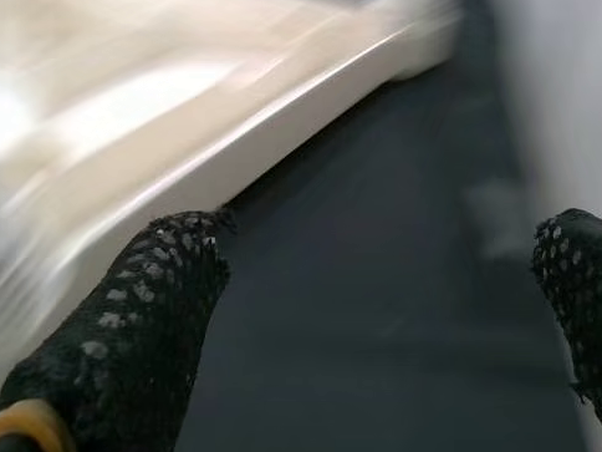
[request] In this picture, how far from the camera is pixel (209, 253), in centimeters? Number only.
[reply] 9.1
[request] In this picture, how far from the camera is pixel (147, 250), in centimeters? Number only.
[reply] 8.0
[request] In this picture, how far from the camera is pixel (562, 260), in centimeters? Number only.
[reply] 8.7
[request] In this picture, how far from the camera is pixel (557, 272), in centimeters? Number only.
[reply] 8.8
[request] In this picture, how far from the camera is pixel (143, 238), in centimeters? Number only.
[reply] 8.6
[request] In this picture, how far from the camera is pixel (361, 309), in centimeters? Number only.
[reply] 26.8
